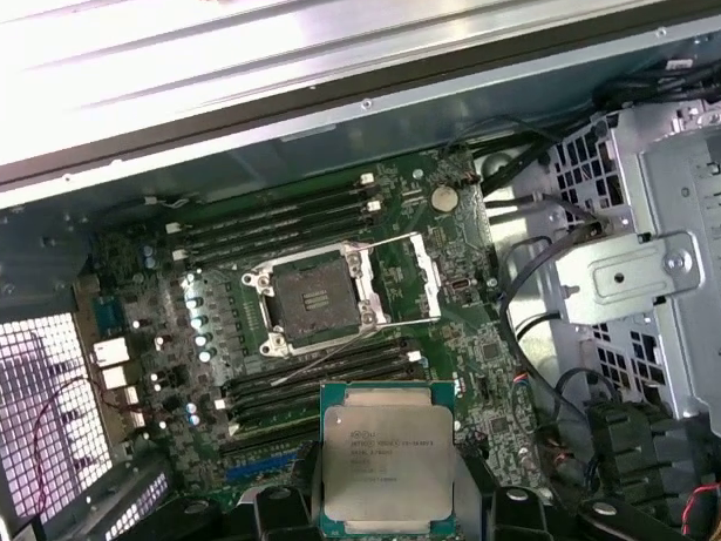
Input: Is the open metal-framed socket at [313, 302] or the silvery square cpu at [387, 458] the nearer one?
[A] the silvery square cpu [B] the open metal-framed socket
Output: [A] the silvery square cpu
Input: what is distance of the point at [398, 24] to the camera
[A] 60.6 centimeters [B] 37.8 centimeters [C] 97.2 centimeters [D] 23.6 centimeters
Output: [B] 37.8 centimeters
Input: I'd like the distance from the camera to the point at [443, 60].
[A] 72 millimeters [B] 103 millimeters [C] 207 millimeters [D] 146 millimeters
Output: [C] 207 millimeters
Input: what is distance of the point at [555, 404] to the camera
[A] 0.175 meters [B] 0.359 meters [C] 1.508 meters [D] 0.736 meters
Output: [B] 0.359 meters
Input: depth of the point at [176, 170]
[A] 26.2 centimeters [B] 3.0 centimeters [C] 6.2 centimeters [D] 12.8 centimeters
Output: [A] 26.2 centimeters
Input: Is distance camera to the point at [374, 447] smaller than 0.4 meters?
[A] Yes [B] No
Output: [A] Yes
